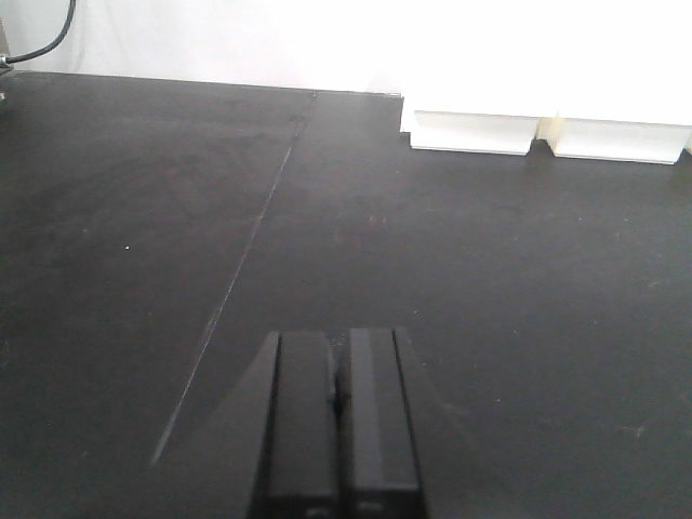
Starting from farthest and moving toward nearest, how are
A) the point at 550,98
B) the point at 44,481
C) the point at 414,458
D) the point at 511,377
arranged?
the point at 550,98 → the point at 511,377 → the point at 44,481 → the point at 414,458

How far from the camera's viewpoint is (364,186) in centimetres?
52.2

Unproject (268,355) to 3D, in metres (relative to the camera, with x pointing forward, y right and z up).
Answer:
(0.102, -0.013, -0.023)

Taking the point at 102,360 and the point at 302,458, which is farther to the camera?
the point at 102,360

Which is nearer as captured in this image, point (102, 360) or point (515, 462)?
point (515, 462)

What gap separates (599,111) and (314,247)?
34.0 cm

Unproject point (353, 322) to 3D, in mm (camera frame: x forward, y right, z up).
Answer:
(354, 12, -58)

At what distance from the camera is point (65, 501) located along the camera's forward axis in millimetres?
247

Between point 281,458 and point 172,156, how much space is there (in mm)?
534

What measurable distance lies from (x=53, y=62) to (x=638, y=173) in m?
0.81

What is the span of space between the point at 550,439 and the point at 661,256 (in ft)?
0.77

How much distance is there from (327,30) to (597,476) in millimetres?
651

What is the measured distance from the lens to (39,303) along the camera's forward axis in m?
0.36

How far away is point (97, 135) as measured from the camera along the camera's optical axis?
612 mm

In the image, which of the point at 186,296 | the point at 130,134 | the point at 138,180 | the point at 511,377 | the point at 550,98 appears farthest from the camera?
the point at 130,134

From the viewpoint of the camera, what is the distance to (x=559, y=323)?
0.36 m

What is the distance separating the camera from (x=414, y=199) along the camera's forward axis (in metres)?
0.50

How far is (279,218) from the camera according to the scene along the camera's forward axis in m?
0.47

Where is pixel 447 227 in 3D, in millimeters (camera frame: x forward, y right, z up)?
(462, 97, 7)

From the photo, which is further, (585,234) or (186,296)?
(585,234)

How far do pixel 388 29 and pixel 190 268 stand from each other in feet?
1.64

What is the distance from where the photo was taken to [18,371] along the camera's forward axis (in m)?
0.31

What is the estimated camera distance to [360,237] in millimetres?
443
